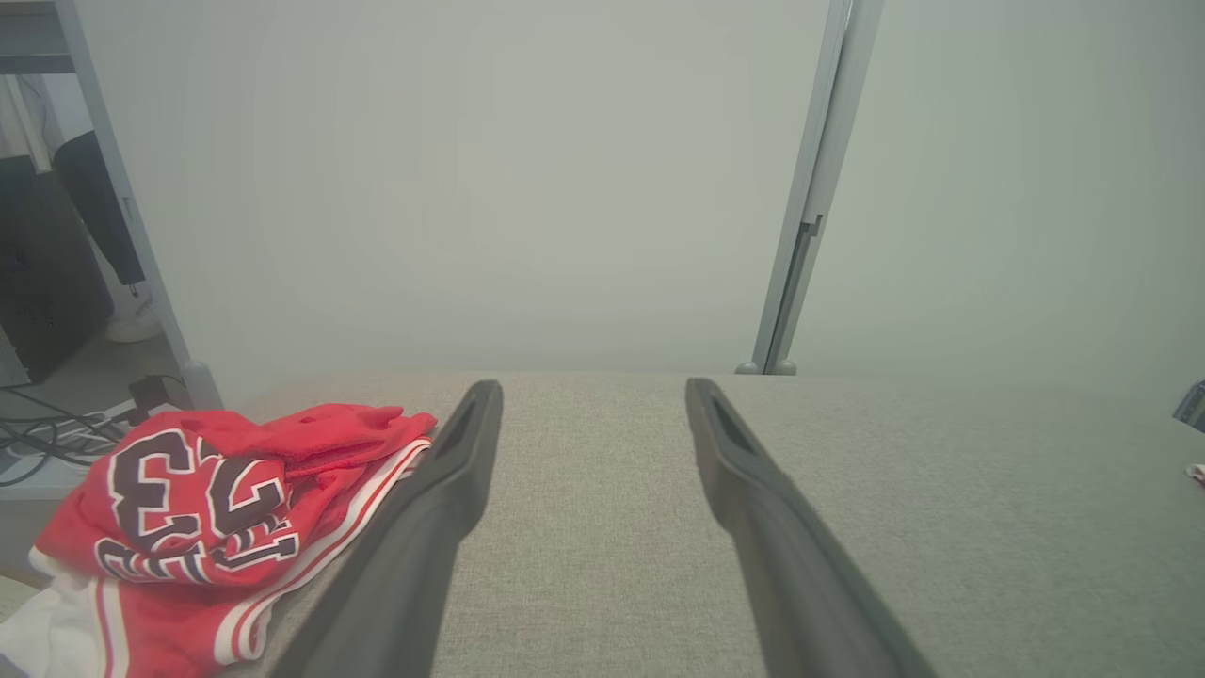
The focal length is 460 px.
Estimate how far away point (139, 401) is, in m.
0.953
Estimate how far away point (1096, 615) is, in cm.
26.2
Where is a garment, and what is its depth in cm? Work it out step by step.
Pixel: (211, 514)
Edge pixels: (115, 450), (285, 592)
Span in pixels = √((285 - 115)² + (592 - 450)²) = 222 px
Actual span ≈ 12.3 cm
Depth = focal length · actual span / span in pixels = 460 · 12.3 / 222 = 25.5 cm
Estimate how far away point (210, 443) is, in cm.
27.5
